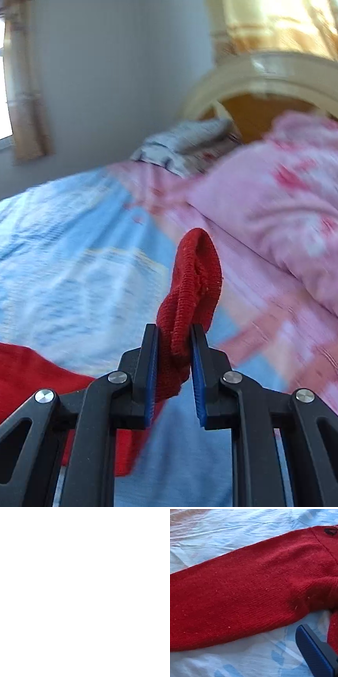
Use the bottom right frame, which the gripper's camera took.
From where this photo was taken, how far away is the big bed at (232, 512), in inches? It's roughly 14.8 in from the lens.
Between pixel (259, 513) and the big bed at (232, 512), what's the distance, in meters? Estimated: 0.073 m.
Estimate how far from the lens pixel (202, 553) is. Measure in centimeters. About 25.0 cm.
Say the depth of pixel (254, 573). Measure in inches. About 8.1 in from the camera.
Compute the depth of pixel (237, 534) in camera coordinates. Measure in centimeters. Estimated at 29.1 cm.
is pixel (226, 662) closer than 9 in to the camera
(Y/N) Y.
